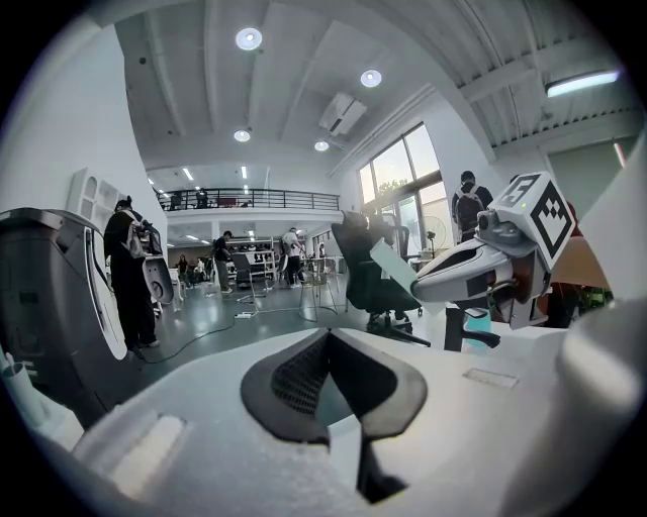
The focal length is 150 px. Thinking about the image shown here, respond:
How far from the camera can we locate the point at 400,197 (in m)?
4.171

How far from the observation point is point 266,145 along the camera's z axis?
4.940 metres

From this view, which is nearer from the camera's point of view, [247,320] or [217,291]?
[247,320]

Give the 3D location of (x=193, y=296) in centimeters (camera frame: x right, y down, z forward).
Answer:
(-331.8, 103.2, 307.6)

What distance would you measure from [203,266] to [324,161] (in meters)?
6.907

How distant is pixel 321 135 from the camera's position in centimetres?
494.8

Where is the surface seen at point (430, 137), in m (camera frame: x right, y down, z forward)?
(2.526, -2.854, 2.707)

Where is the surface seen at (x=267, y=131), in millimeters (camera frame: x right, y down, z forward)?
(-2138, -4570, 4512)

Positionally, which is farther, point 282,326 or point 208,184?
point 208,184

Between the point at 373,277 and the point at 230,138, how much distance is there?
6.701 metres

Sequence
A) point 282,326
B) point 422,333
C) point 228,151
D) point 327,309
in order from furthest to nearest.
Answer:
point 228,151 → point 327,309 → point 282,326 → point 422,333

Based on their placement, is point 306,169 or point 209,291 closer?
point 209,291

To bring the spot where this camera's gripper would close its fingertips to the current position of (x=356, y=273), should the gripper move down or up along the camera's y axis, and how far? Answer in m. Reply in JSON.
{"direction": "down", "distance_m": 0.074}

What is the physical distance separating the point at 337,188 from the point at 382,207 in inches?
107.54

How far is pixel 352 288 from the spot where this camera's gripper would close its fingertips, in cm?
99.8

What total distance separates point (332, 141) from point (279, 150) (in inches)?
82.13

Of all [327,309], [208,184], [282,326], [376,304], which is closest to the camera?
[376,304]

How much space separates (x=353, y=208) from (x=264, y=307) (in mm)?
5039

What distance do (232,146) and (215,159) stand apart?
0.757 metres

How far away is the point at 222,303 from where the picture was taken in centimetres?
253.2

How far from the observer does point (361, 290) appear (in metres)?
1.035

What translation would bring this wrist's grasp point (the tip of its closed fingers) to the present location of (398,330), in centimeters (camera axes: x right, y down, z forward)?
(55.7, 52.9, 93.4)

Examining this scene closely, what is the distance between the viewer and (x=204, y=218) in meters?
4.086

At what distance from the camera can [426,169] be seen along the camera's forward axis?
3.283m

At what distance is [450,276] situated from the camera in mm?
128

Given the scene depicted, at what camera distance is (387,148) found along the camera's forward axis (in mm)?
4233

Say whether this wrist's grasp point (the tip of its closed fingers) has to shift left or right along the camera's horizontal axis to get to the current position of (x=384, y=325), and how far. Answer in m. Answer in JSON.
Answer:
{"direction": "right", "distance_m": 0.459}
